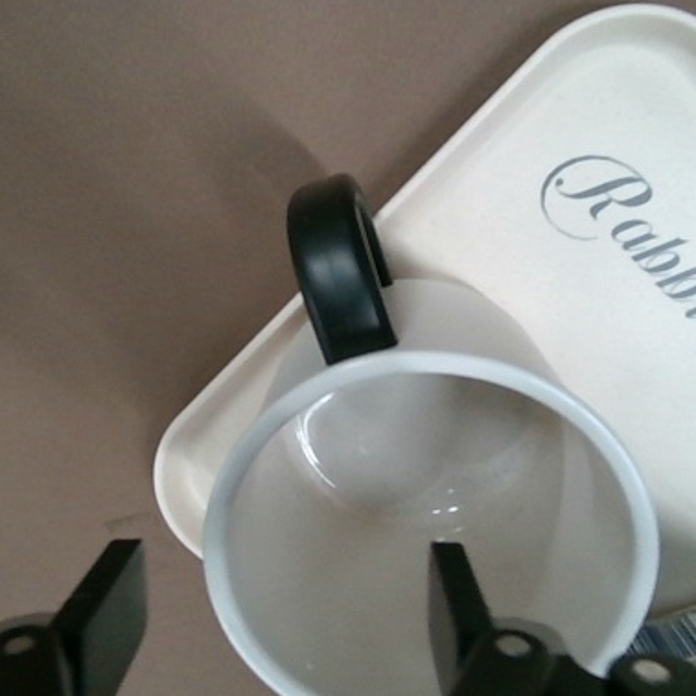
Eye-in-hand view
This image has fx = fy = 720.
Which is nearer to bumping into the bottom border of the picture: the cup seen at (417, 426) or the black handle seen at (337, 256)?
The cup.
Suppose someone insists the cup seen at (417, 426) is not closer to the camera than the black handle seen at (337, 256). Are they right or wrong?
Right.
